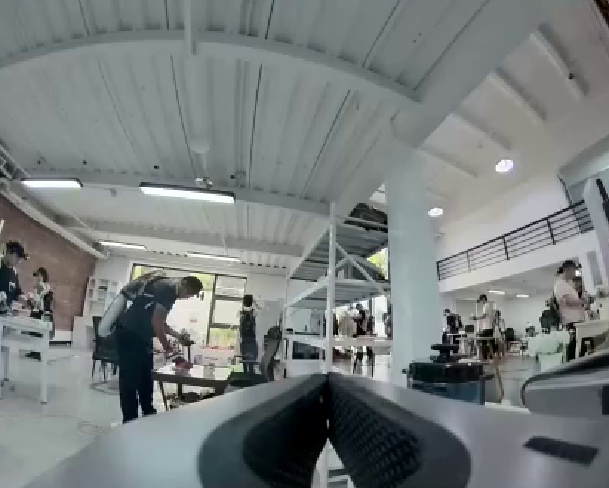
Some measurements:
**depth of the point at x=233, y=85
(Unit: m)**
1.7

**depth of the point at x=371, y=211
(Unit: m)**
1.7

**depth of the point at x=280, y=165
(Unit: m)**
2.6

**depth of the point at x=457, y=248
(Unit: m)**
6.4

